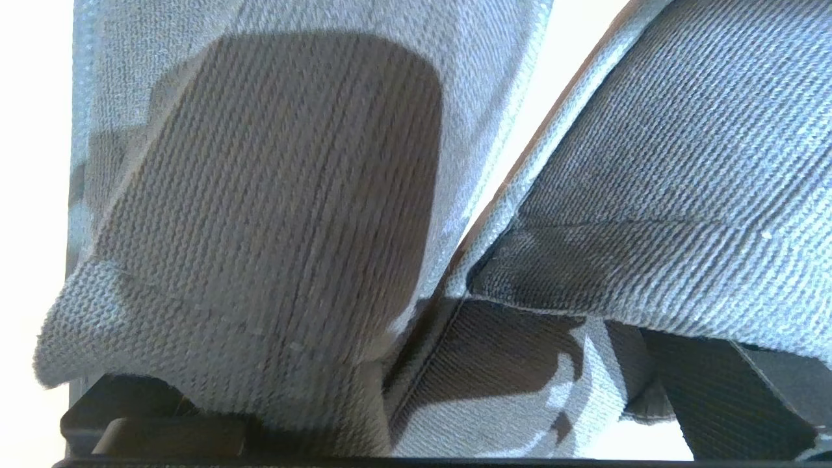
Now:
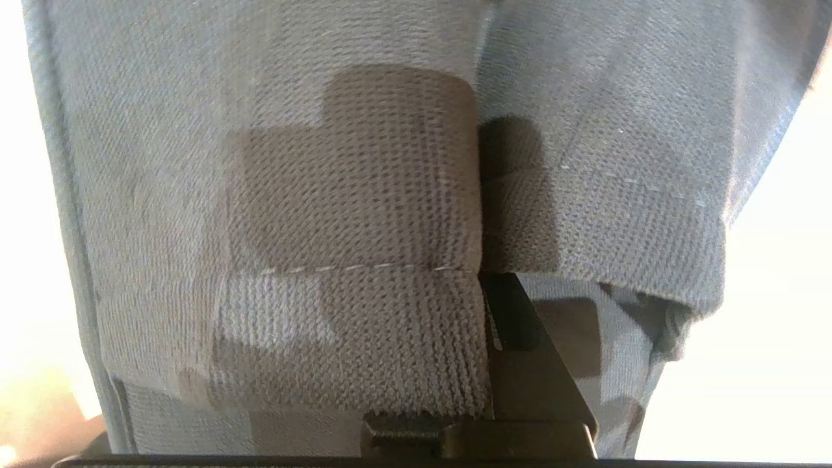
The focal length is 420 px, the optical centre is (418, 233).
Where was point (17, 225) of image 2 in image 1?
out of view
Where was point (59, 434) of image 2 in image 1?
out of view
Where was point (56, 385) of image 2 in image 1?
out of view
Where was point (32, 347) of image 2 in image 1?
out of view
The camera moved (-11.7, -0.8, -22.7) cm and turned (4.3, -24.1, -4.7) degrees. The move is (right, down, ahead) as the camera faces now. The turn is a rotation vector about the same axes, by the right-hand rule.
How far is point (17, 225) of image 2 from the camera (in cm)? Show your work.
In image 1: out of view, so can't triangulate
Depth by eye ≈ 49.8 cm
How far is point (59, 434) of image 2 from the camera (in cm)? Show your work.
In image 1: out of view, so can't triangulate
Depth by eye ≈ 56.3 cm
